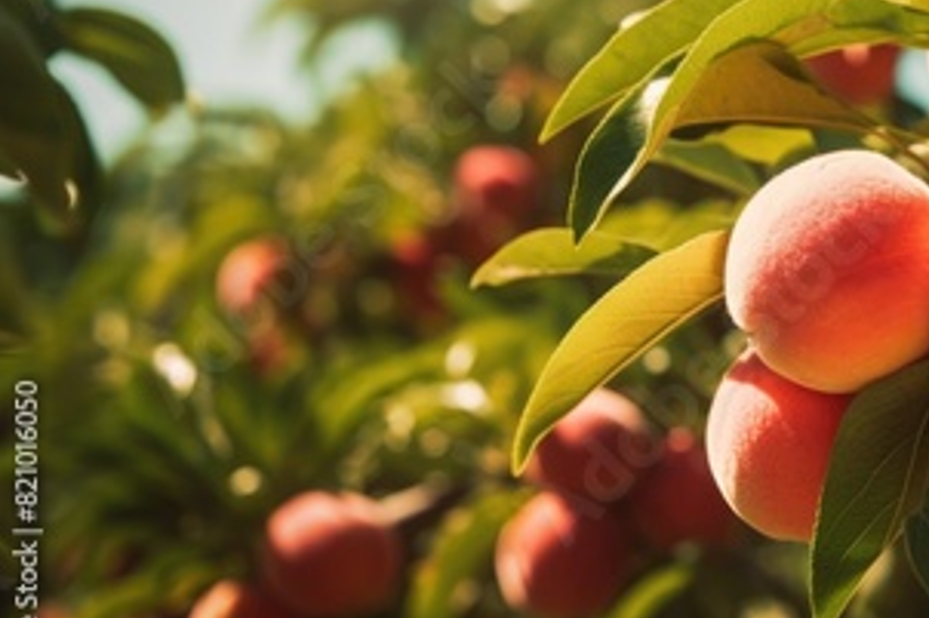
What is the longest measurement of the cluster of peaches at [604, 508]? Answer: 0.123 meters
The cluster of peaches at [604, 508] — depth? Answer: 1.200 meters
